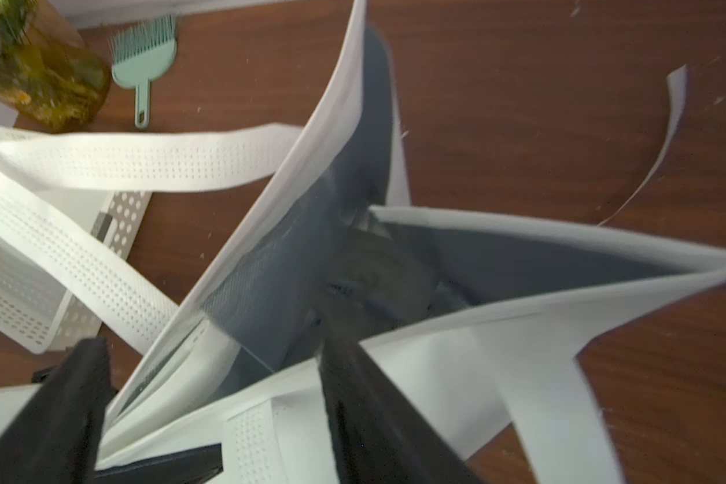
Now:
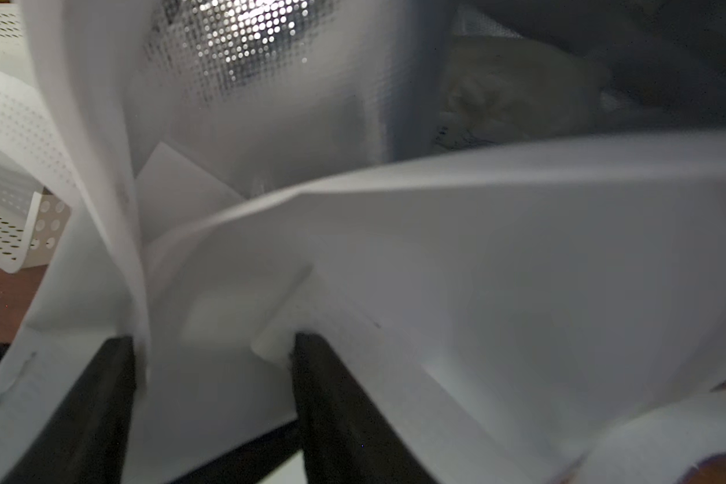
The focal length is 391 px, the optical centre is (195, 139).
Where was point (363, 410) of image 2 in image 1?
on the gripper
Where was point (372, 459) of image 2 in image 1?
on the gripper
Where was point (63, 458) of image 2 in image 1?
on the gripper
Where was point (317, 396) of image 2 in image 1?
on the gripper
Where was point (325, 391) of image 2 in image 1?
on the gripper
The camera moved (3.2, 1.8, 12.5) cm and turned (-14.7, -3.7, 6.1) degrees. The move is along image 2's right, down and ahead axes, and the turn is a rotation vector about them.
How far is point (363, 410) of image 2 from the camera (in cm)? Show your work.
Same point in image 1: it moves with the camera, so can't triangulate
Depth by eye ≈ 7.0 cm
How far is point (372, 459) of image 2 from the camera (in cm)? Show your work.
Same point in image 1: it moves with the camera, so can't triangulate
Depth by eye ≈ 6.0 cm
